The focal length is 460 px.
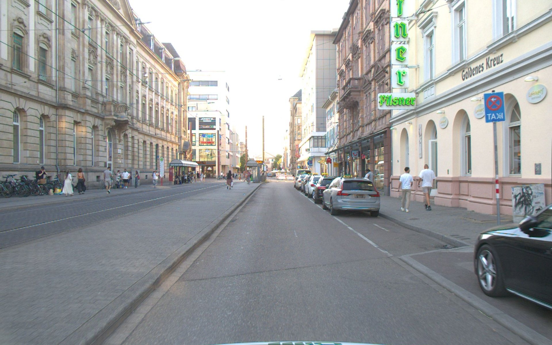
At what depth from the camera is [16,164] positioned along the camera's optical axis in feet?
102

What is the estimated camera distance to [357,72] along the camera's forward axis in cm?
4079

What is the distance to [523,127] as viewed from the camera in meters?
13.8

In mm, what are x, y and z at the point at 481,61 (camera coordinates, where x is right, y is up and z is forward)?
(7170, 3672, 16598)

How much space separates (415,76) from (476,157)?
323 inches

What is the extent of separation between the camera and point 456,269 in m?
7.60

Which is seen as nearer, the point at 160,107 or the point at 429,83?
the point at 429,83

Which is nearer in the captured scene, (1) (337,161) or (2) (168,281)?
(2) (168,281)

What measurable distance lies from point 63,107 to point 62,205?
16.0 meters

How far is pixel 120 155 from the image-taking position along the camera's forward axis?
47868 millimetres

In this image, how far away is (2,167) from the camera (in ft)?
93.6

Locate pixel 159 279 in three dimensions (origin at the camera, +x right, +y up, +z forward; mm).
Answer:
(-1640, -1420, 6283)

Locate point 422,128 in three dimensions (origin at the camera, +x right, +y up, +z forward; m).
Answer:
(7.07, 1.94, 23.08)

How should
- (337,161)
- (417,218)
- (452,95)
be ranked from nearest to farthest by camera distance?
(417,218)
(452,95)
(337,161)

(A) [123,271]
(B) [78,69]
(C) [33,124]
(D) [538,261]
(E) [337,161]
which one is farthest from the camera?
(E) [337,161]

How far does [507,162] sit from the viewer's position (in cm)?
1559

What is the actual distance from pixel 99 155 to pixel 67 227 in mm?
31628

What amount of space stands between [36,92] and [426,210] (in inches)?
1112

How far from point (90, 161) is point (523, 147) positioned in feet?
116

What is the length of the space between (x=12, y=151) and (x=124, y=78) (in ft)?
73.0

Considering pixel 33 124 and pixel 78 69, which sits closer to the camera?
pixel 33 124

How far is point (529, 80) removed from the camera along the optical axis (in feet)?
42.9

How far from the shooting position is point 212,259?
846 centimetres
